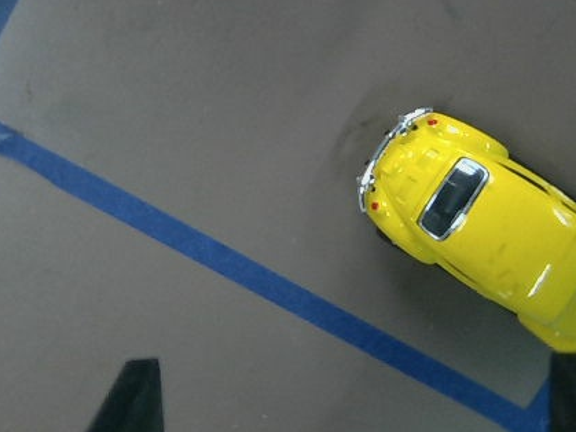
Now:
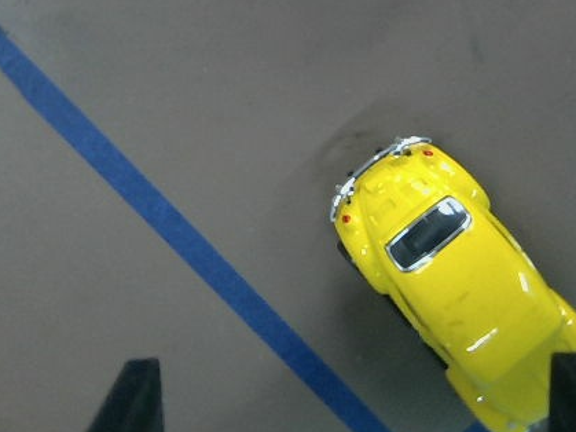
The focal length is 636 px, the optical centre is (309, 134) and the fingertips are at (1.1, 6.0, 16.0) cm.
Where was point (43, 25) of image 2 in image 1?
[50, 116]
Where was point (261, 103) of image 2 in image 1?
[266, 124]
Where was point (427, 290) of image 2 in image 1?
[467, 251]
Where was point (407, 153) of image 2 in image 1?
[413, 128]
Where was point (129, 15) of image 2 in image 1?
[123, 83]
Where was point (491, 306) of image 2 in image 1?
[532, 248]
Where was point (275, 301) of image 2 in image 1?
[337, 299]
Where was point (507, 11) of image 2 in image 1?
out of view
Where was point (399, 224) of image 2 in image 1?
[424, 197]
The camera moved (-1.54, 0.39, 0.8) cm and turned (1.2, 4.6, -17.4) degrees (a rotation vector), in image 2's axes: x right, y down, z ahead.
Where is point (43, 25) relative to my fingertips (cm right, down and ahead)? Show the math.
Same point in image 1: (50, 116)
Lens distortion: small
Without the rotation = (50, 116) rotated by (-1.2, -4.6, 17.4) degrees = (6, 42)
Shift in x = 6 − 43 = -37 px
Pixels from centre = 6 − 309 = -303 px
Depth = (focal length × move right − pixels from centre × move ahead) / shift = (636 × (-1.54) − (-303) × 0.8) / (-37) = (-979.44 − (-242.4)) / (-37) = -737.04 / (-37) = 19.9 cm
Right of the camera = (x − centre x) × depth / focal length = (43 − 309) × 19.9 / 636 = -8.3 cm
Down from the camera = (y − centre y) × depth / focal length = (25 − 134) × 19.9 / 636 = -3.4 cm
From the fingertips = (right, down, depth) − fingertips = (-8.3, -3.4, 19.9) − (1.1, 6.0, 16.0) = (-9.4, -9.4, 3.9) cm
Between the fingers? no
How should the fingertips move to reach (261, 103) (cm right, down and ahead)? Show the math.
Same point in image 1: (266, 124)
Lens distortion: small
Without the rotation = (266, 124) rotated by (-1.2, -4.6, 17.4) degrees = (218, 117)
Shift in x = 218 − 261 = -43 px
Pixels from centre = 218 − 309 = -91 px
Depth = (focal length × move right − pixels from centre × move ahead) / shift = (636 × (-1.54) − (-91) × 0.8) / (-43) = (-979.44 − (-72.8)) / (-43) = -906.64 / (-43) = 21.1 cm
Right of the camera = (x − centre x) × depth / focal length = (261 − 309) × 21.1 / 636 = -1.6 cm
Down from the camera = (y − centre y) × depth / focal length = (103 − 134) × 21.1 / 636 = -1.0 cm
From the fingertips = (right, down, depth) − fingertips = (-1.6, -1.0, 21.1) − (1.1, 6.0, 16.0) = (-2.7, -7.0, 5.1) cm
Between the fingers? no
